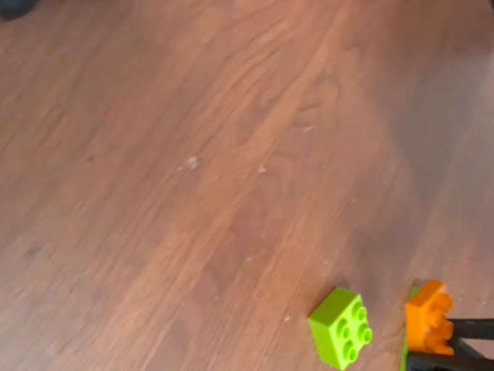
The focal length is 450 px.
how wide would u say the short green brick located at (337, 322) is
Answer:
4.0 cm
Guess how far the short green brick located at (337, 322) is from the lens.
Answer:
27.3 cm
